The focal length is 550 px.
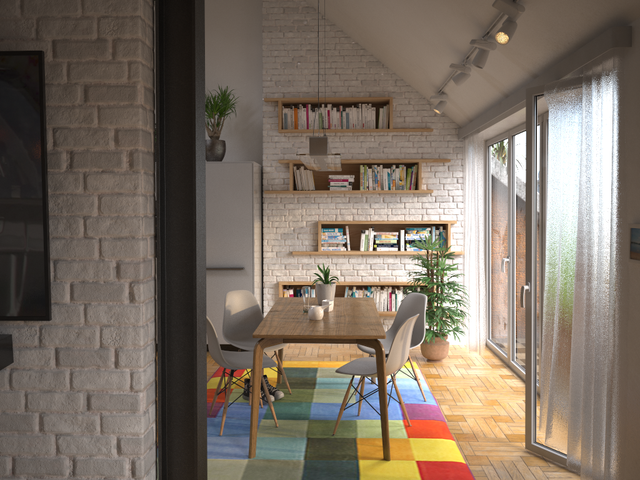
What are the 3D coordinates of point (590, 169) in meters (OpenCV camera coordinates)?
(1.42, -0.25, 2.90)

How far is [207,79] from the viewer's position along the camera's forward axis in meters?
6.53

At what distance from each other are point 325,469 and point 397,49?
3.85 meters

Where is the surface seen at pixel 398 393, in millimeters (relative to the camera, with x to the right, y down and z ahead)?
(531, 1199, 3750)

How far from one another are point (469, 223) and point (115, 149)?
4.48 m

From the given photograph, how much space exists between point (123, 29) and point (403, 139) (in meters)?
4.65

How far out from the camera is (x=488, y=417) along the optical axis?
398 cm

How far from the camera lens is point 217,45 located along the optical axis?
652cm

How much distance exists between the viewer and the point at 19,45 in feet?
5.89

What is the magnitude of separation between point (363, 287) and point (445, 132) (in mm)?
1972

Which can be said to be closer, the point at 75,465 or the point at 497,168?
the point at 75,465

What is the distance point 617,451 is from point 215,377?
3.27 meters

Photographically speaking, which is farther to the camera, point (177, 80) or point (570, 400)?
point (570, 400)

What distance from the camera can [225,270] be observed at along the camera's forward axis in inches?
227

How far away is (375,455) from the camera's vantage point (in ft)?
11.0

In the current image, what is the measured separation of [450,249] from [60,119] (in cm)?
490

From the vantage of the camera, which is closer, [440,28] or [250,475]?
[250,475]

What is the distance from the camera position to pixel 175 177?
76.5 inches

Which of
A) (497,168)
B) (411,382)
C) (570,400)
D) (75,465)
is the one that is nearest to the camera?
(75,465)

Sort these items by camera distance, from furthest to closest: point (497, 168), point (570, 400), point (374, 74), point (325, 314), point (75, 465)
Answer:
point (374, 74) → point (497, 168) → point (325, 314) → point (570, 400) → point (75, 465)

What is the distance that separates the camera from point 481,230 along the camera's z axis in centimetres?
547

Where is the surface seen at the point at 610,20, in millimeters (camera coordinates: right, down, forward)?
(1411, -952, 2686)

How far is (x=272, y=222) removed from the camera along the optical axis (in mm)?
6227
